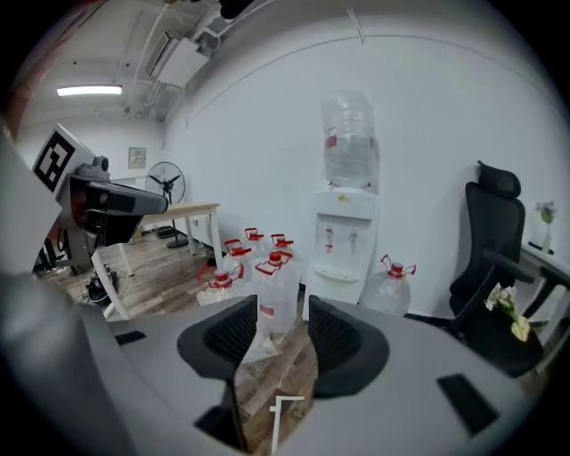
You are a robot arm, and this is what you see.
Of the point at (321, 121) and the point at (222, 114), the lower depth value goes to the point at (321, 121).
Depth comparison of the point at (195, 280) and the point at (329, 229): the farther is the point at (195, 280).
Measured from the camera, the point at (324, 120) is 53.5cm away.
The depth of the point at (369, 285) is 61.0cm.
The point at (265, 312) lies at roughly 63.5cm from the camera.
